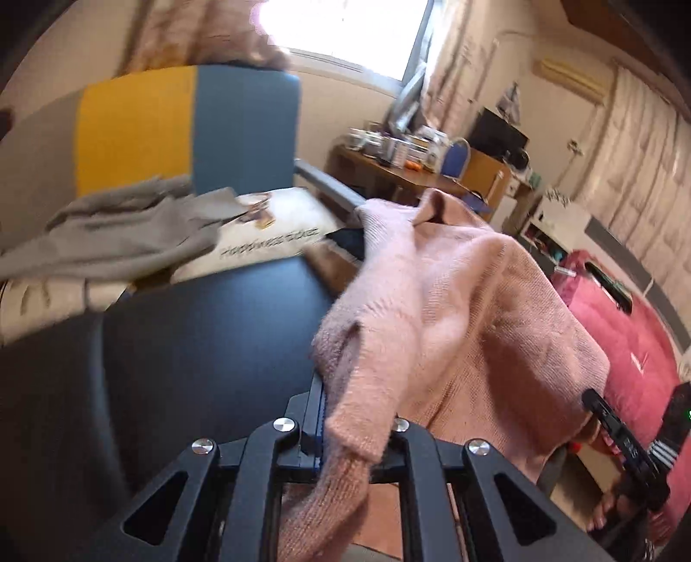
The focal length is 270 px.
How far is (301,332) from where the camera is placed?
1.124 ft

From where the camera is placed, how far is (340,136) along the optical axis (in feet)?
3.750

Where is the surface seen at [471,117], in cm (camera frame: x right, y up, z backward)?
(101.5, 142.0, -150.1)

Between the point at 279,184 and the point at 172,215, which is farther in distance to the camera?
the point at 279,184

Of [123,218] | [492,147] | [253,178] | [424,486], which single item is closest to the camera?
[424,486]

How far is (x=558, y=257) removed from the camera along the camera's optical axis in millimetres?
1877

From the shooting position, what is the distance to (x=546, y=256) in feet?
6.032

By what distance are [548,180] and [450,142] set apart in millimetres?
1579

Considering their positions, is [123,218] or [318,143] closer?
[123,218]

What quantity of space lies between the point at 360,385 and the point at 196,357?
26.8cm

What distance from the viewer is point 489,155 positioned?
175.0 centimetres

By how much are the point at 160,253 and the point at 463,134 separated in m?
2.063

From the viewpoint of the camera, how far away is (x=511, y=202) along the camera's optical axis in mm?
1782

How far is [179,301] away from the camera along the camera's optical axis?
32.2 centimetres

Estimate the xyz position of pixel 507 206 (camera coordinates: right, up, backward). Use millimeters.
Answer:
(1385, 794, -1792)

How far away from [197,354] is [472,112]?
224.3 centimetres

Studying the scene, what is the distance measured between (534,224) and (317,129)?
218.1 cm

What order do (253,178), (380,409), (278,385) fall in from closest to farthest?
(380,409) < (278,385) < (253,178)

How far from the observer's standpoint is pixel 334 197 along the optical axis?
758mm

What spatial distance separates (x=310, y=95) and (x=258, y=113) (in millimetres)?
426

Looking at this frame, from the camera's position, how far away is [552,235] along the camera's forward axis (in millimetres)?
1850

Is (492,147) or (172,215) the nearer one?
(172,215)

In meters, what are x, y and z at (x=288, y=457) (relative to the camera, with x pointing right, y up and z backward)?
(-0.014, -0.043, -0.064)
